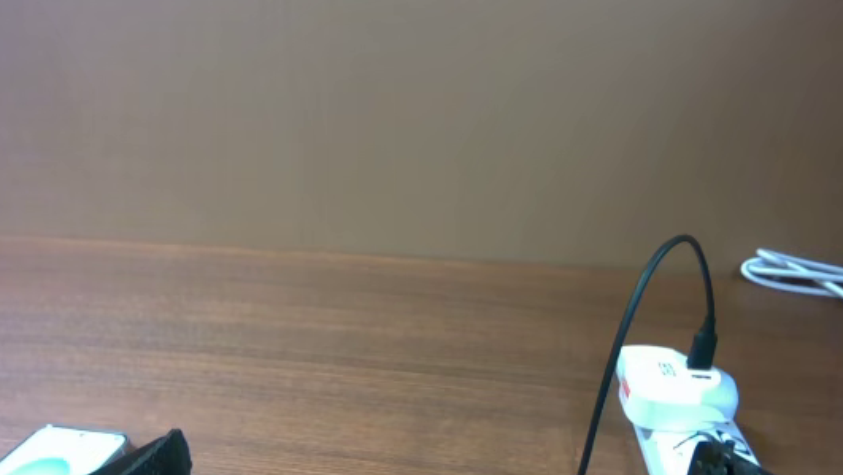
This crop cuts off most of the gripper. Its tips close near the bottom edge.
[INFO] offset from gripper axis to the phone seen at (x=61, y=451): Left: 0.246 m; down: 0.170 m.
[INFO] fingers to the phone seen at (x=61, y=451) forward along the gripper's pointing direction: 0.179 m.
